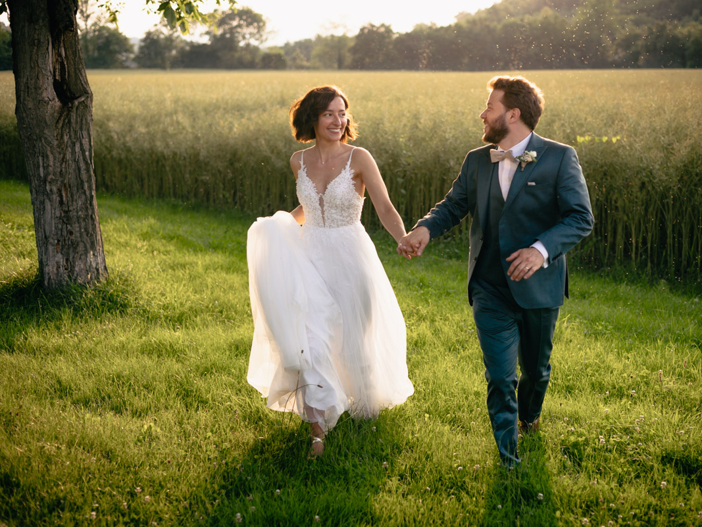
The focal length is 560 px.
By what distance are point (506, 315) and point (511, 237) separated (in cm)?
48

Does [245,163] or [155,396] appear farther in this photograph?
[245,163]

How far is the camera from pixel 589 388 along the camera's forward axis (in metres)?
4.49

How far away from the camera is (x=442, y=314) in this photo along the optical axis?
6282 millimetres

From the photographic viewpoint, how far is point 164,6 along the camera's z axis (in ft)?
20.2

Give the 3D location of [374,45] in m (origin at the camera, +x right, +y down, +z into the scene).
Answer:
(1.47, -13.44, 34.36)

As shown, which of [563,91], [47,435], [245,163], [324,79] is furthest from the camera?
[324,79]

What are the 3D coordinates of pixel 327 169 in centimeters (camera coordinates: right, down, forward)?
(-17, -67, 400)

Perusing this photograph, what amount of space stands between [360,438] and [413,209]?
6.75m

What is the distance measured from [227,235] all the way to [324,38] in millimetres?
41320

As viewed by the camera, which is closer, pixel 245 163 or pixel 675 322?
pixel 675 322

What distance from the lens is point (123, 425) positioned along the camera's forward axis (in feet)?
12.7

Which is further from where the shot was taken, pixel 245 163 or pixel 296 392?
pixel 245 163

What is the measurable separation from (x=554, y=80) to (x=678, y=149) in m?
13.7

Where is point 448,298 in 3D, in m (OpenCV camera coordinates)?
(1.21, 0.43, 6.89)

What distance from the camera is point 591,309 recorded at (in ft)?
21.0

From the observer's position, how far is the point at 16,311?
587 centimetres

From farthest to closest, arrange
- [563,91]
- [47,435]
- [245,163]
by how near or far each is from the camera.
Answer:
1. [563,91]
2. [245,163]
3. [47,435]

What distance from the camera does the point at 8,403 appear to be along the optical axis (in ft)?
13.5

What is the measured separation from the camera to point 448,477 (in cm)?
337

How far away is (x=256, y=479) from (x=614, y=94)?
14.0 meters

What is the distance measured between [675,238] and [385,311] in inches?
231

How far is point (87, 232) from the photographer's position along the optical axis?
20.3ft
